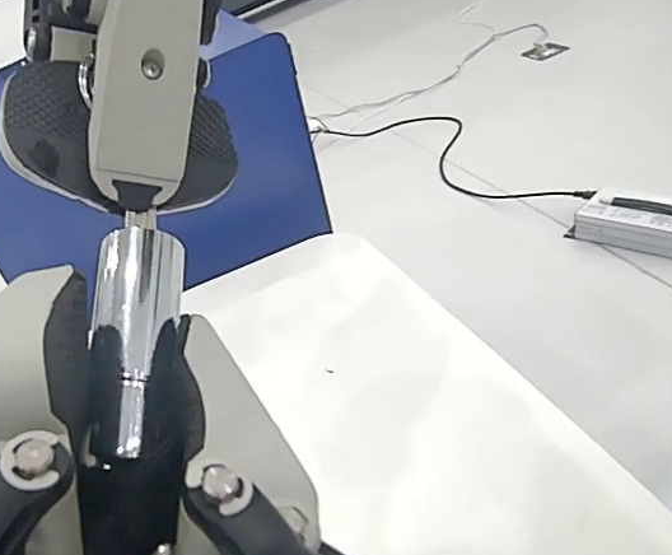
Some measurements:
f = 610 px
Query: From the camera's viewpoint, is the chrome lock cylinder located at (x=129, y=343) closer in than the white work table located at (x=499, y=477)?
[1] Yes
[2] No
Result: [1]
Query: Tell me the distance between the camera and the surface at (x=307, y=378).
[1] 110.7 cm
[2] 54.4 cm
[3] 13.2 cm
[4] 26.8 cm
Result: [2]
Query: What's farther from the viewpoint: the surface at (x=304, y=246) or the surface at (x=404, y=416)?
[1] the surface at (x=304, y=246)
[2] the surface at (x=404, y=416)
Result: [1]
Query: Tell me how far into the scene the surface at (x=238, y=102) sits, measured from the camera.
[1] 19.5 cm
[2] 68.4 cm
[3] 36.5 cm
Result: [2]
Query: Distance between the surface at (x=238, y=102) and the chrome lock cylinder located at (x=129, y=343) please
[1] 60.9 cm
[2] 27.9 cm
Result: [1]
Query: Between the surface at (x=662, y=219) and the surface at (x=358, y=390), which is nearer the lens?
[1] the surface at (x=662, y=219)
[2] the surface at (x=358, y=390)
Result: [2]
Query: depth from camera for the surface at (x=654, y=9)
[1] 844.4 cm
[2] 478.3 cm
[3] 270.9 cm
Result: [3]
